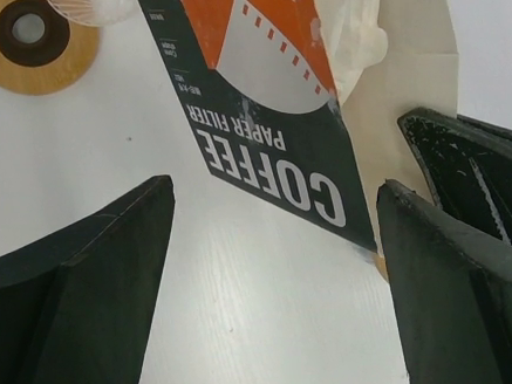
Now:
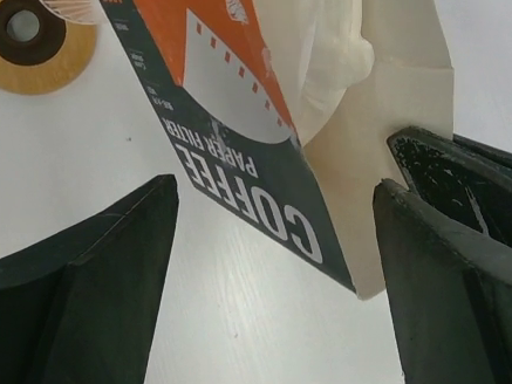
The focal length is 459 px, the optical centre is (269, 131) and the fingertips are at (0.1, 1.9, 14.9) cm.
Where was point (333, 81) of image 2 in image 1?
[354, 61]
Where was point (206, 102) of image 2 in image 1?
[240, 82]
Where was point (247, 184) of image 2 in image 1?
[273, 159]
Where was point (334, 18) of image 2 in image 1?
[358, 4]
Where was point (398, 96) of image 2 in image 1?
[408, 80]
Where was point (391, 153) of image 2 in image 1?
[401, 132]
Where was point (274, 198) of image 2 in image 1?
[301, 168]
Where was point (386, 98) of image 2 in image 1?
[396, 82]
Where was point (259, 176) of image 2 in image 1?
[287, 148]
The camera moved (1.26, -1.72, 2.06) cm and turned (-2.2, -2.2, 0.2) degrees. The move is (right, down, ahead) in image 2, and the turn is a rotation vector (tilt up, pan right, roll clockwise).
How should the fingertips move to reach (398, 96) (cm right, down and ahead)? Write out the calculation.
In image 1: (408, 80)
Lens distortion: small
With the camera's turn undone = (408, 80) rotated by (2.2, 2.2, -0.2) degrees = (428, 61)
Disparity in y = 61 − 96 = -35 px
Pixels from centre = 61 − 131 = -70 px
Depth = (focal length × move down − pixels from centre × move ahead) ÷ disparity = (459 × (-1.72) − (-70) × 2.06) ÷ (-35) = (-789.48 − (-144.2)) ÷ (-35) = -645.28 ÷ (-35) = 18.4 cm
Right of the camera = (x − centre x) × depth ÷ focal length = (398 − 269) × 18.4 ÷ 459 = 5.2 cm
Down from the camera = (y − centre y) × depth ÷ focal length = (96 − 131) × 18.4 ÷ 459 = -1.4 cm
Offset = (right, down, depth) − fingertips = (5.2, -1.4, 18.4) − (0.1, 1.9, 14.9) = (5.1, -3.3, 3.5) cm
Between the fingers? no
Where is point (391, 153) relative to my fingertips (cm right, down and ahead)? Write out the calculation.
In image 1: (401, 132)
Lens distortion: small
With the camera's turn undone = (401, 132) rotated by (2.2, 2.2, -0.2) degrees = (420, 114)
Disparity in y = 114 − 153 = -39 px
Pixels from centre = 114 − 131 = -17 px
Depth = (focal length × move down − pixels from centre × move ahead) ÷ disparity = (459 × (-1.72) − (-17) × 2.06) ÷ (-39) = (-789.48 − (-35.02)) ÷ (-39) = -754.46 ÷ (-39) = 19.3 cm
Right of the camera = (x − centre x) × depth ÷ focal length = (391 − 269) × 19.3 ÷ 459 = 5.1 cm
Down from the camera = (y − centre y) × depth ÷ focal length = (153 − 131) × 19.3 ÷ 459 = 0.9 cm
Offset = (right, down, depth) − fingertips = (5.1, 0.9, 19.3) − (0.1, 1.9, 14.9) = (5.0, -1.0, 4.4) cm
Between the fingers? no
